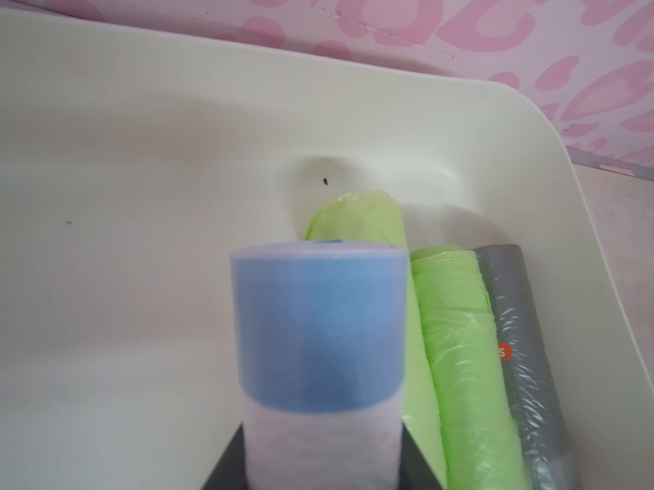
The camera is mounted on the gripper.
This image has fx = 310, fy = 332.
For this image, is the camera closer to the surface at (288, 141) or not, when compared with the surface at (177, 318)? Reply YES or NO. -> NO
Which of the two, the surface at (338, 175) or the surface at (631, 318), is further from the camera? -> surface at (631, 318)
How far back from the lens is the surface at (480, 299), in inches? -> 7.0
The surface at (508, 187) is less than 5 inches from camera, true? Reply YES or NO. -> NO
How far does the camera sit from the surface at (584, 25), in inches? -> 9.1
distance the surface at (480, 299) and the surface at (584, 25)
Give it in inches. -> 8.5
